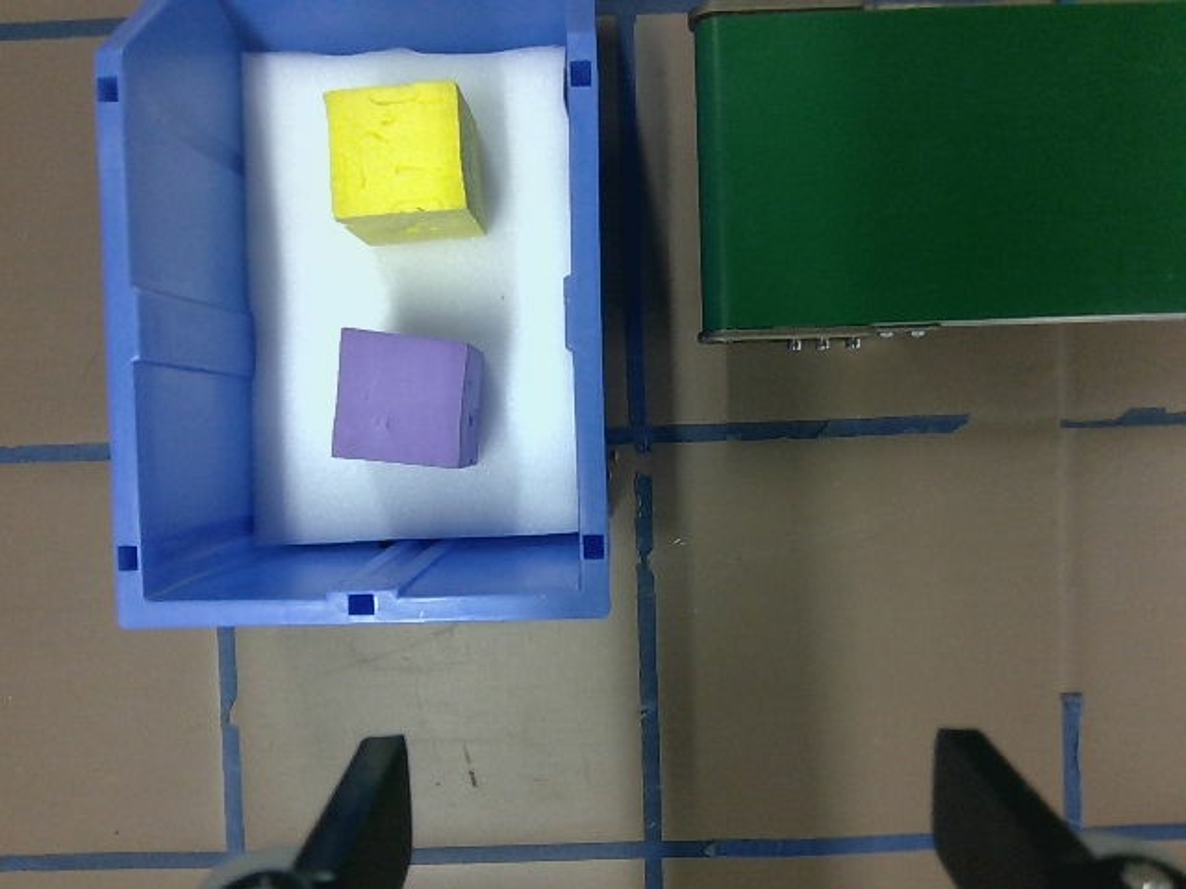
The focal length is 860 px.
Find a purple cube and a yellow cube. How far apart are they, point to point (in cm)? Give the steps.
Purple cube: at (410, 395), depth ≈ 38.8 cm
Yellow cube: at (403, 162), depth ≈ 38.6 cm
Difference in the image plane ≈ 10.5 cm
Depth difference = 38.8 − 38.6 = 0.2 cm
Straight-line distance = √(difference in the image plane² + depth difference²) = √(10.5² + 0.2²) = 10.5 cm
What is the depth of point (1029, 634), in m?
0.48
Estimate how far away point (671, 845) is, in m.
0.49
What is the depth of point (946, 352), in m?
0.47
